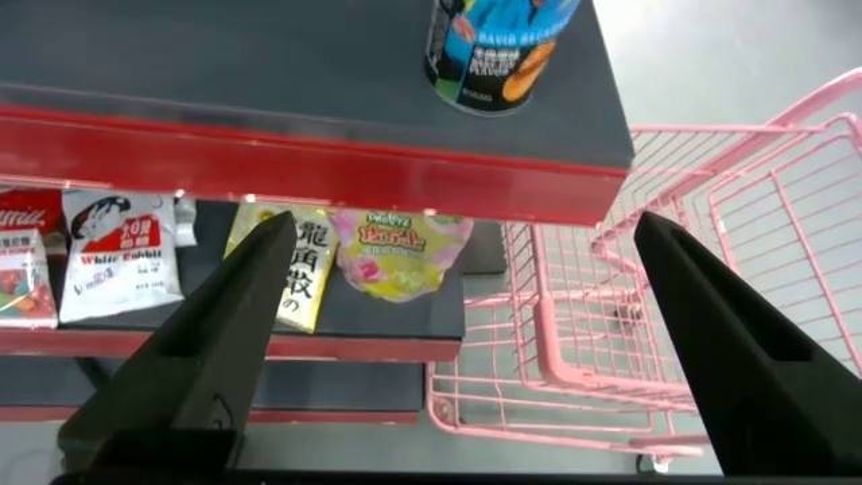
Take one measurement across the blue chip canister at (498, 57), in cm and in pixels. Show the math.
Actual size ≈ 6.4 cm
Edge pixels: (426, 57), (548, 57)
Size in pixels = 548 - 426 = 122 px
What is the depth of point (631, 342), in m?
1.193
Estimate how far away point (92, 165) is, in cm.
22.4
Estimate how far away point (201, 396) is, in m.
0.076
